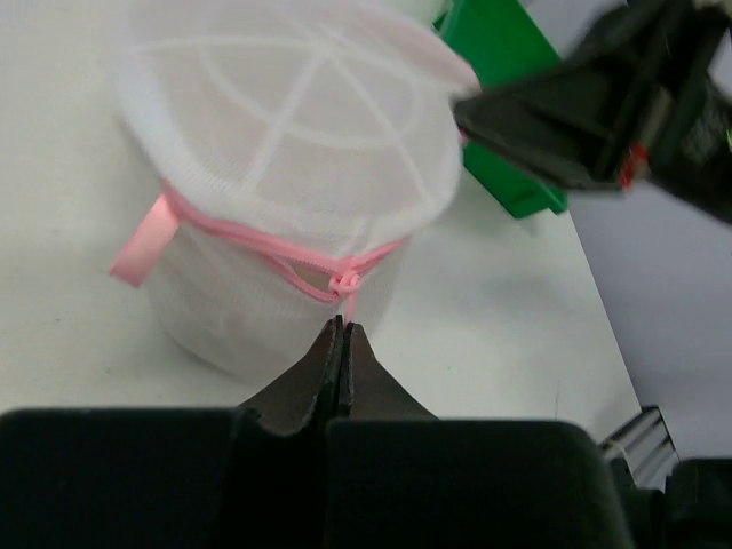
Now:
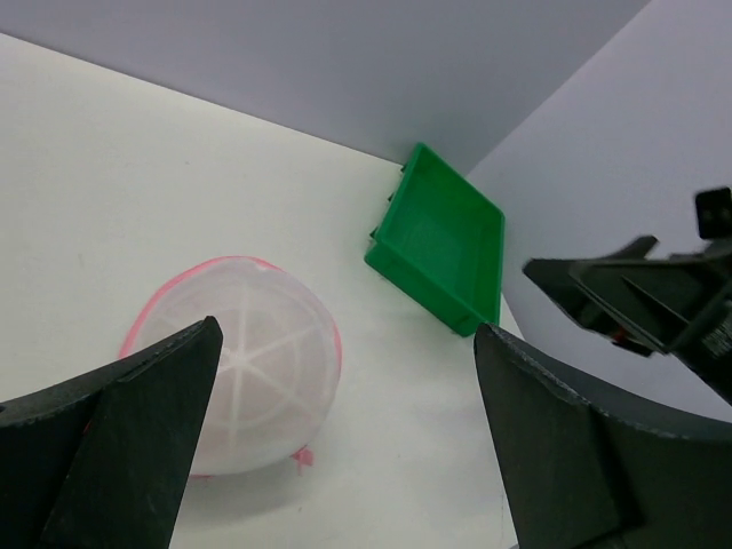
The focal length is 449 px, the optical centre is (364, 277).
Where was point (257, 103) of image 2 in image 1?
out of view
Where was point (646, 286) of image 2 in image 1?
moved
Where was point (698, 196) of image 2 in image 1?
moved
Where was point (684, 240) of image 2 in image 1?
out of view
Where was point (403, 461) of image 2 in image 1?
[455, 373]
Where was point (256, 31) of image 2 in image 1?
out of view
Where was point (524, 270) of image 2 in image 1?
moved
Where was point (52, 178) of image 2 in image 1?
out of view
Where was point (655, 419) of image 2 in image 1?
on the gripper
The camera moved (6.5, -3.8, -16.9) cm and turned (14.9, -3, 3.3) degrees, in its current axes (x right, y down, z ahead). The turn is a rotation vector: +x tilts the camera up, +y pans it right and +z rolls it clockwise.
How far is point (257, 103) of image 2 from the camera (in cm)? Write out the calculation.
In image 1: out of view, so can't triangulate
Estimated depth ≈ 72.3 cm
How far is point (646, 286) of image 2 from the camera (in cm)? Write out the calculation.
In image 1: it moved, so can't triangulate
Estimated depth ≈ 29.5 cm
